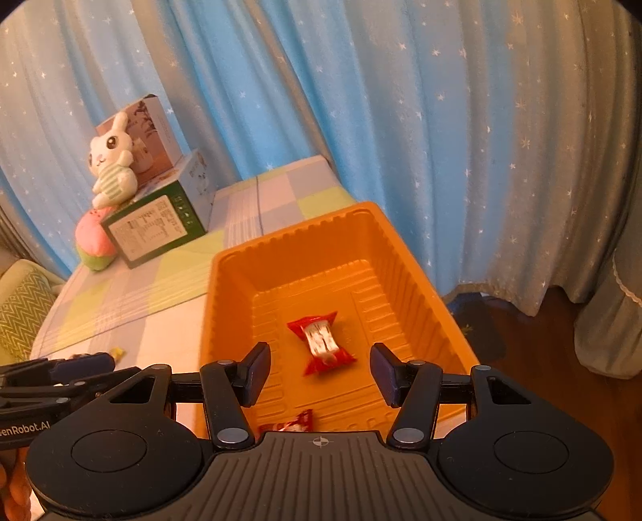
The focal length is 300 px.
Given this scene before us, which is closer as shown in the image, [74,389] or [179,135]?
[74,389]

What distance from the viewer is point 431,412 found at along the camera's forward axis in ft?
0.214

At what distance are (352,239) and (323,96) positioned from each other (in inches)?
19.16

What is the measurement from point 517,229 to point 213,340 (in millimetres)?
984

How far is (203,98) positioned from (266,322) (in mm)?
607

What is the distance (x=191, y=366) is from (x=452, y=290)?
1050 millimetres

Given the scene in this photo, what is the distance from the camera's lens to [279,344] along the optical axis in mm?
319

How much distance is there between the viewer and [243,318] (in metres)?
0.339

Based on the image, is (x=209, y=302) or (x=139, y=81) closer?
(x=209, y=302)

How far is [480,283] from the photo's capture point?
1.089m

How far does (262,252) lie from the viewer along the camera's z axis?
1.193 feet

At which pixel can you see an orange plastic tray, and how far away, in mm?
(224, 289), 333 mm

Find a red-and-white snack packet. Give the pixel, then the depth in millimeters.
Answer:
[321, 344], 264 millimeters

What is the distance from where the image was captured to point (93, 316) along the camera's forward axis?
1.539 feet

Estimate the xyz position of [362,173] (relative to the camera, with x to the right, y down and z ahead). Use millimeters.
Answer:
(119, -295, 816)

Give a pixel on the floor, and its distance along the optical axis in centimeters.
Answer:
[542,360], 87.4 centimeters

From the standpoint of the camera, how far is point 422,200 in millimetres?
795

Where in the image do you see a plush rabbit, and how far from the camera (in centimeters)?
[110,158], 45.0 centimeters

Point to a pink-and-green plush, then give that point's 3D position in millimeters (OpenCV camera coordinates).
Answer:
[94, 244], at (-505, -73, 533)

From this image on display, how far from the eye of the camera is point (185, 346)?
357 millimetres

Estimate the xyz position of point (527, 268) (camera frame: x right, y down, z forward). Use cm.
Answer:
(75.9, -3.2, 91.5)

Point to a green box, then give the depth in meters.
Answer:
[154, 229], 0.518 meters
